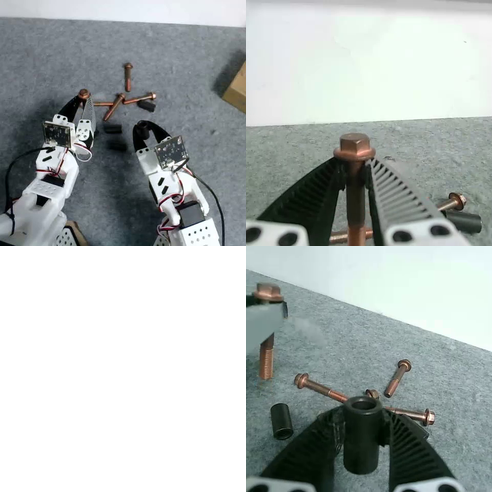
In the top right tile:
- In this picture, how far from the camera is the point at column 324, row 135?
- 398 mm
- From where the camera is, is the point at column 276, row 180 the more distant one compared to the copper-coloured hex-head bolt at column 354, row 153? True or false?
- true
- Depth to the point at column 426, row 170, please.
- 329 mm
- Work out how far the point at column 489, row 104 is from the camera's viewpoint.
- 523 mm
- How far from the camera would you say the point at column 427, row 51 is?
- 439 mm
- Distance of the point at column 342, row 107 from the lens?
- 447 mm
